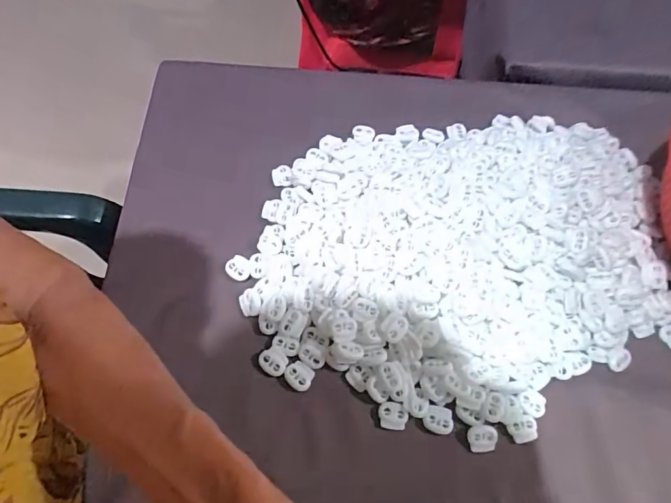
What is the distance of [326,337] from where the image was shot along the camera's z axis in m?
0.36

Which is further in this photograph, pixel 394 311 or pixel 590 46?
pixel 590 46

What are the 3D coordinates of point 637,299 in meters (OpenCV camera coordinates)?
(0.243, 0.039, 0.366)

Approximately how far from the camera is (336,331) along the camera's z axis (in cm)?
34.2

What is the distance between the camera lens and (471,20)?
25.90 inches

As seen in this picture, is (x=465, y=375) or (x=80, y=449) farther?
(x=465, y=375)

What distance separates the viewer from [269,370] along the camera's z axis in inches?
13.76

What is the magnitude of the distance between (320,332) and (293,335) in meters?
0.02

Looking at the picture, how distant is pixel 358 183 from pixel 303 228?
6.4cm

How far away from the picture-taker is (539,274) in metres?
0.37

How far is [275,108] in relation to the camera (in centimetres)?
47.2

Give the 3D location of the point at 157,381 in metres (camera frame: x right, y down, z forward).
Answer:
(-0.097, 0.071, 0.249)

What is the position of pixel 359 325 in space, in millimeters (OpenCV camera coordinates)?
(18, 57, 353)

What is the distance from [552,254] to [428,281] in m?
0.11

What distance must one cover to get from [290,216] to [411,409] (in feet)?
0.61

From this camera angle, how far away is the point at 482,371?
0.34 metres

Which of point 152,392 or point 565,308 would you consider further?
point 565,308

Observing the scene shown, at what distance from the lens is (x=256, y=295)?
36.9 cm

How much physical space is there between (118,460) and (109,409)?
0.085 ft

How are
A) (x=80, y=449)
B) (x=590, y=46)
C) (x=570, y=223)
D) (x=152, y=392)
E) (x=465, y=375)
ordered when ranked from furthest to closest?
(x=590, y=46), (x=570, y=223), (x=465, y=375), (x=80, y=449), (x=152, y=392)

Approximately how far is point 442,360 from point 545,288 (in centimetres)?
10.7

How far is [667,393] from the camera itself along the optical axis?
1.176 ft

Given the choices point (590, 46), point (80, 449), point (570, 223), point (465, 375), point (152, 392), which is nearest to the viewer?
point (152, 392)
